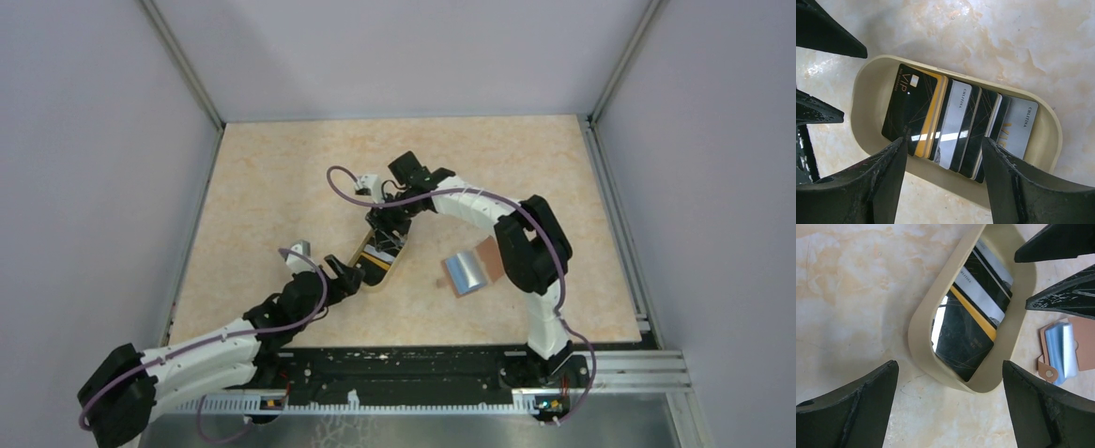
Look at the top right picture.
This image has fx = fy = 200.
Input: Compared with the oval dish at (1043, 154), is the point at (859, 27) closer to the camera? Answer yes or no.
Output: No.
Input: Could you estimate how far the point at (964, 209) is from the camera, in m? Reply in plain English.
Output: The point at (964, 209) lies at roughly 0.219 m from the camera.
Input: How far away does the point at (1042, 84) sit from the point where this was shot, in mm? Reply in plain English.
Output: The camera is separated from the point at (1042, 84) by 179 mm.
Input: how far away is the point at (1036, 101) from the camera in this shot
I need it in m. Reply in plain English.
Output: The point at (1036, 101) appears at a camera distance of 0.166 m.
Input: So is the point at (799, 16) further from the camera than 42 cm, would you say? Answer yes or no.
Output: No.
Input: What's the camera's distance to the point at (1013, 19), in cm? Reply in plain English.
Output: The point at (1013, 19) appears at a camera distance of 18.2 cm.
